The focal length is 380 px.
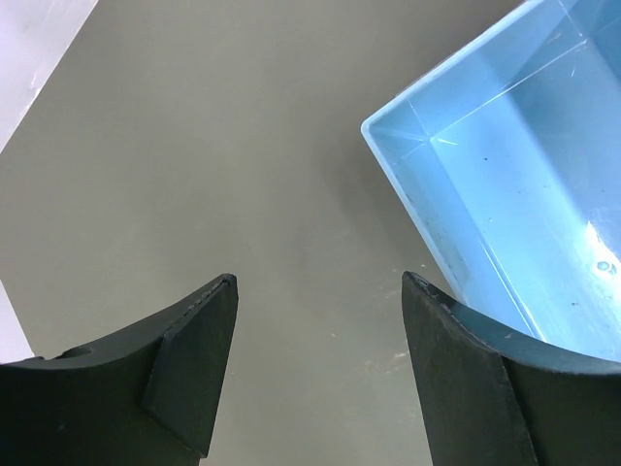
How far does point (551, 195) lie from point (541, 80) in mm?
46

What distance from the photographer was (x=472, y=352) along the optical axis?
80mm

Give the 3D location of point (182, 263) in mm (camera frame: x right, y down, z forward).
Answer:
(-91, 21, 260)

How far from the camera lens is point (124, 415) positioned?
0.219ft

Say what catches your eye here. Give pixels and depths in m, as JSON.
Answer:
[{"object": "light blue bin", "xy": [505, 175], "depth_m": 0.160}]

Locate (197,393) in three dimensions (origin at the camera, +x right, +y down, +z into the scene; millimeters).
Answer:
(-33, 44, 104)

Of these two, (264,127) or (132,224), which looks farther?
(132,224)

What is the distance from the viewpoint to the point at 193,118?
0.237 meters

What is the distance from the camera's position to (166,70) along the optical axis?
0.242m

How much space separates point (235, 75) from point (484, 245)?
16.3 cm

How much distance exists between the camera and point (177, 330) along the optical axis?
0.091m

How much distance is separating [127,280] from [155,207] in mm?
69

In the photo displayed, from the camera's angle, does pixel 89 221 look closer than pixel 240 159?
No

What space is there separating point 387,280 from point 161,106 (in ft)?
0.603

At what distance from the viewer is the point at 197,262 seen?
9.97 inches

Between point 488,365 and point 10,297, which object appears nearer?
point 488,365

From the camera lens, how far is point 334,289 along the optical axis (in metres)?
0.208

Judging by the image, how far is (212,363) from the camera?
11.7 cm
